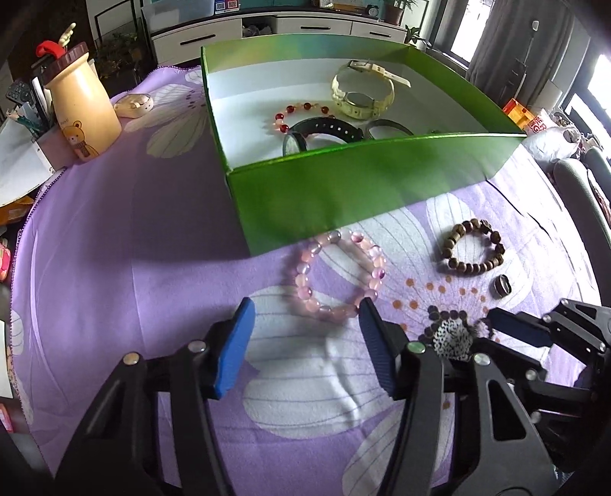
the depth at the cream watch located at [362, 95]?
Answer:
8.1 inches.
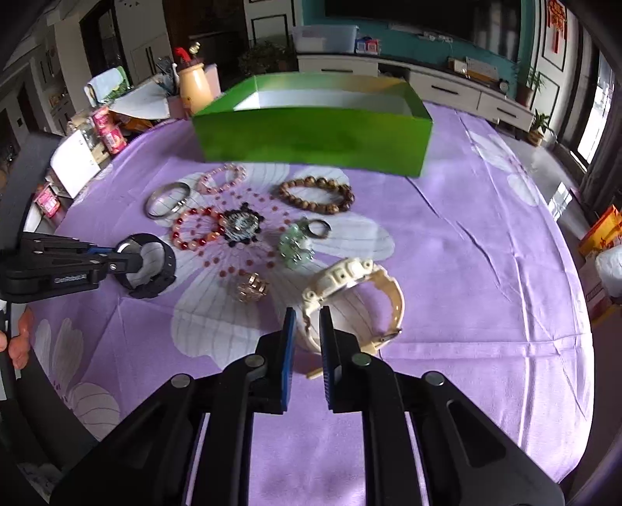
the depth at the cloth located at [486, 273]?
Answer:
6.6 inches.
